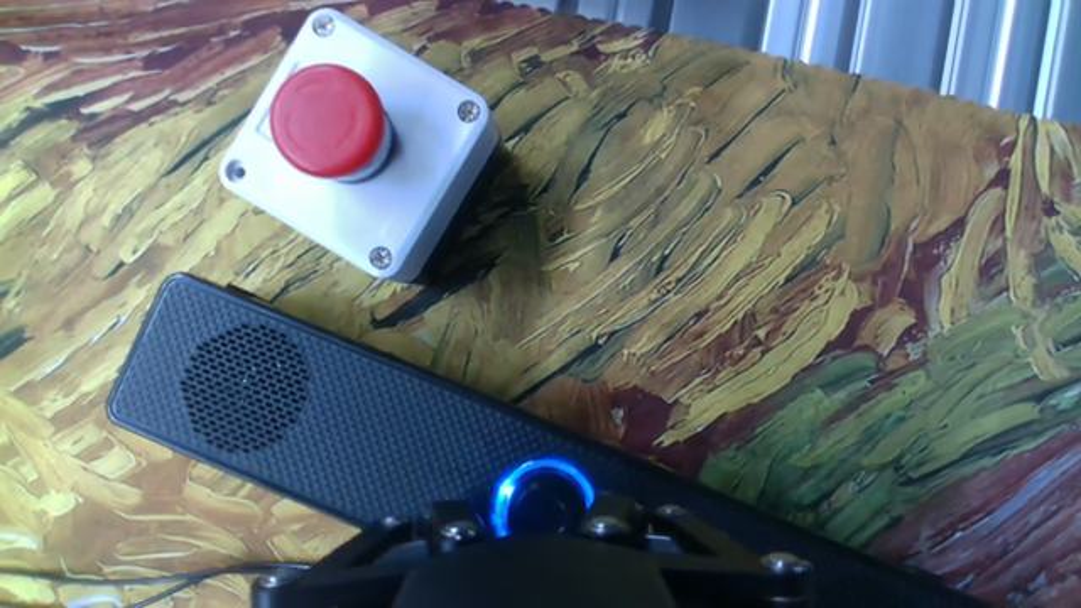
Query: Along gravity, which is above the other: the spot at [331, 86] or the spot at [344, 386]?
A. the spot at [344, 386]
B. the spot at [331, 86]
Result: B. the spot at [331, 86]
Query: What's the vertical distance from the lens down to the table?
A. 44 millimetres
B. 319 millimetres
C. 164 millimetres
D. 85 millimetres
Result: B. 319 millimetres
